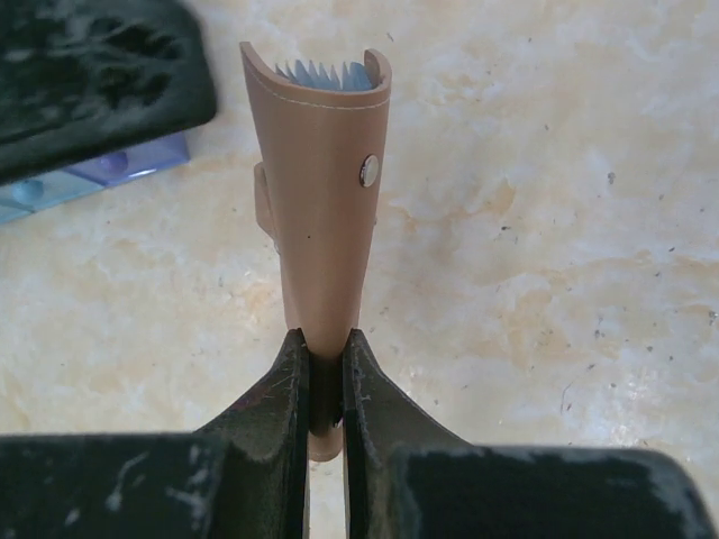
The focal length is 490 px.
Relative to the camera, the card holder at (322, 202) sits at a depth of 101 millimetres.
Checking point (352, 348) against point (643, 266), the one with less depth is point (352, 348).
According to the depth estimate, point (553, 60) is 279 millimetres from the camera.
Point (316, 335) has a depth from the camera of 119 millimetres.
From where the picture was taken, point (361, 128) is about 94 millimetres away.
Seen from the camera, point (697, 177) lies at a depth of 251 millimetres.
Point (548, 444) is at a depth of 261 millimetres.
